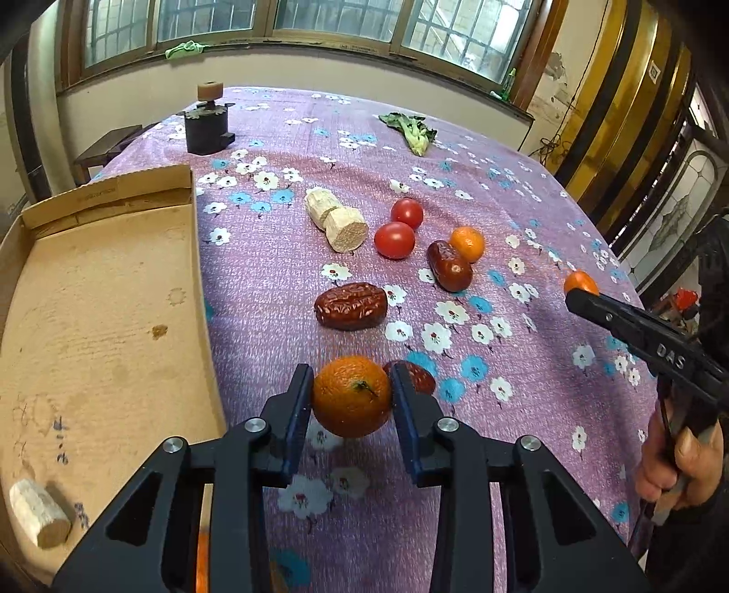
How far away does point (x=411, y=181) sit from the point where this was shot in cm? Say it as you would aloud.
Thirty-two centimetres.

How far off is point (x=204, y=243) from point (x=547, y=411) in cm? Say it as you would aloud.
Twenty-nine centimetres.

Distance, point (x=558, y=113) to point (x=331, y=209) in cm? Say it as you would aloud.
One hundred sixty centimetres.

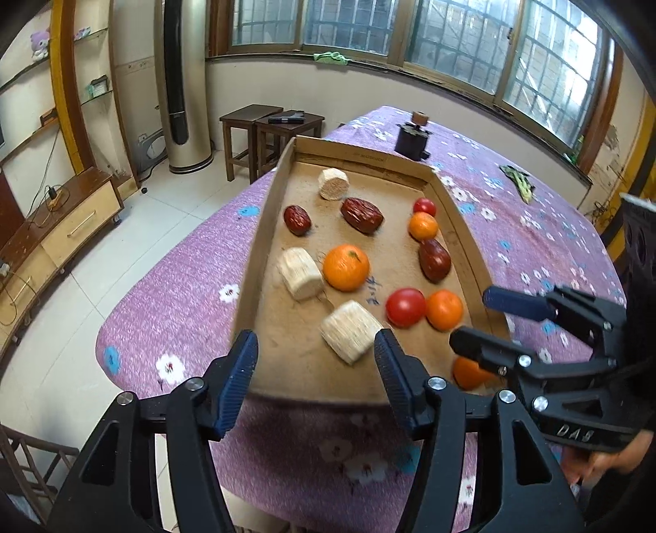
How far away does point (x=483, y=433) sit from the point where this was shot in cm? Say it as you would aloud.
Six centimetres.

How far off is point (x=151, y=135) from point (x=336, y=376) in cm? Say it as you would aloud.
Two hundred seventeen centimetres.

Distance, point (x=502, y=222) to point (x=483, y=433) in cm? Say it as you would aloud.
Thirty-eight centimetres.

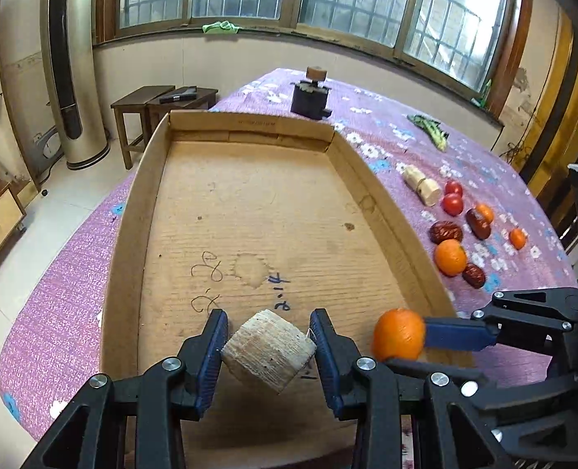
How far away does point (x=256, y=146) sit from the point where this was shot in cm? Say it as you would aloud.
Twenty-eight centimetres.

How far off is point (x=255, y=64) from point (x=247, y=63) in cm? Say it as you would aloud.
Four centimetres.

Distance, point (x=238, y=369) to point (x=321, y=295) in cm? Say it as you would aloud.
Nine centimetres.

